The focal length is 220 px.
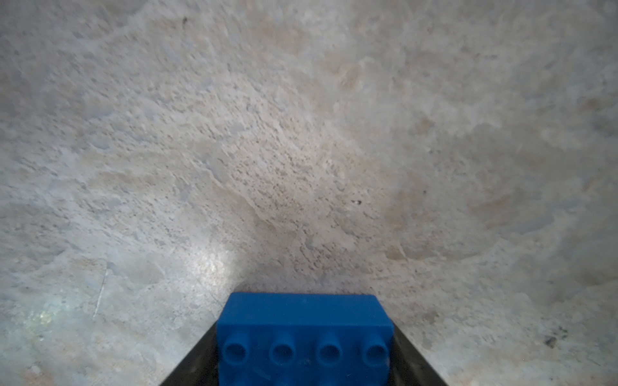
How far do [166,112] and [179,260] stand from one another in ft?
0.191

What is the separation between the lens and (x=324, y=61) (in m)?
0.084

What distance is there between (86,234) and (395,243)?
0.135 metres

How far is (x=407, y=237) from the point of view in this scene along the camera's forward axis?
0.096 meters

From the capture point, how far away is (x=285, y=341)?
7.5cm

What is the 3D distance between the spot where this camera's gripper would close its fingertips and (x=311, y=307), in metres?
0.015

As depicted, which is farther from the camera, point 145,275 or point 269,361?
point 145,275

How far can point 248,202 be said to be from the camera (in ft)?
0.303

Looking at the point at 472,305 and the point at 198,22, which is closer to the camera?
the point at 198,22

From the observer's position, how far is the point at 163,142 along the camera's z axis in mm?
88

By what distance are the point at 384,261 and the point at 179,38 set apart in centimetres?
11.9

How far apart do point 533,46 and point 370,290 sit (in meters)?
0.112

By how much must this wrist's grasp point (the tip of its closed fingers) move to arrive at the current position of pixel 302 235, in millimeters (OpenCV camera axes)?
(0, -38, 0)

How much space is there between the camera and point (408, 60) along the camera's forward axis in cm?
8.4

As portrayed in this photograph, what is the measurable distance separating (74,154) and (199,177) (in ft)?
0.167

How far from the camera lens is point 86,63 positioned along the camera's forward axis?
83mm

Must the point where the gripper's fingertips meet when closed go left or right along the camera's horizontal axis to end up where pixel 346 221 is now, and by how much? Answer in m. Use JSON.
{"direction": "right", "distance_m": 0.019}

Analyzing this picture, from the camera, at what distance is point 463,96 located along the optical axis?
87mm

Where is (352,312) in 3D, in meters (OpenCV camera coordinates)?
(0.020, 0.040, 0.084)

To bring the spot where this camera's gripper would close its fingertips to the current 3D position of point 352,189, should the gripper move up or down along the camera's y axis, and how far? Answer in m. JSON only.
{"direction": "up", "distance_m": 0.056}

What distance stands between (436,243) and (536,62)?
3.02 inches

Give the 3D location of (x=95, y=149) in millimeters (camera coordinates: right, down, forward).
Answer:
(-83, -21, 88)

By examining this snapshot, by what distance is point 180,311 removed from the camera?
0.100 m

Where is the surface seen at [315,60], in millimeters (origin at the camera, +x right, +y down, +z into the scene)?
(6, -52, 84)
